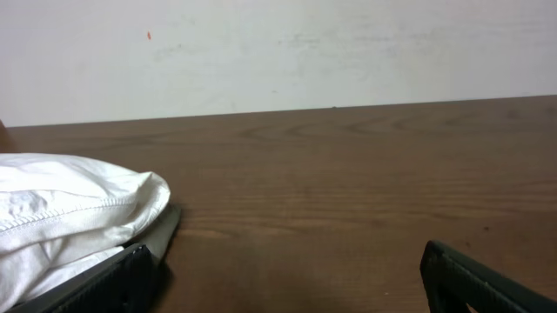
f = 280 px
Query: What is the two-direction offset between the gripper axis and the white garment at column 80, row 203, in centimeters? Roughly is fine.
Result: Left 15 cm and down 5 cm.
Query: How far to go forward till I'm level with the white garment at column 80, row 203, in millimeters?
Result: 101 mm.
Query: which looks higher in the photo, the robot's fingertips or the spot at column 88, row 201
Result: The spot at column 88, row 201.
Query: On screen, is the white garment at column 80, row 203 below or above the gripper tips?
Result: Above.
